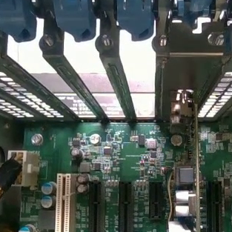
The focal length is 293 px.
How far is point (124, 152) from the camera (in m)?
0.211
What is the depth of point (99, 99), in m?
0.165
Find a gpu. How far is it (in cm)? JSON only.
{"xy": [183, 213], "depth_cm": 14.5}
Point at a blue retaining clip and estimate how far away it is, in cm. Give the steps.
Pixel: (137, 1)
Opposite edges: (117, 6), (152, 4)
Size in the image = sqrt((152 - 117)**2 + (6 - 4)**2) = 35 px
True size ~ 1.1 cm
Depth = focal length * true size / size in the image = 293 * 1.1 / 35 = 9.2 cm
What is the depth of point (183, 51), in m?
0.105
